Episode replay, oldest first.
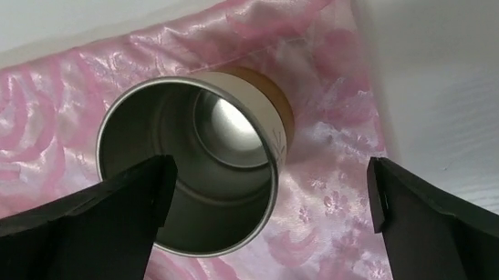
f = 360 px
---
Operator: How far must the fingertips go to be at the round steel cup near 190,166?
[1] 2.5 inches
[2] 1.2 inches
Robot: 1
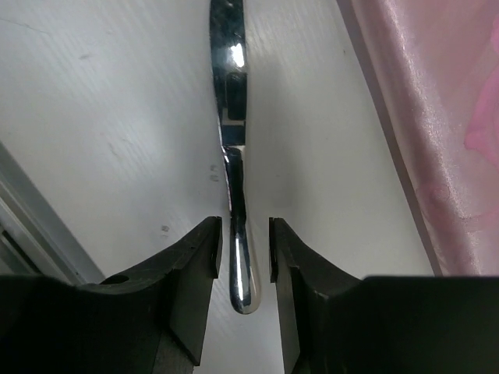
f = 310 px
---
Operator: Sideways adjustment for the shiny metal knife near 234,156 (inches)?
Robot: Left 0.2 inches
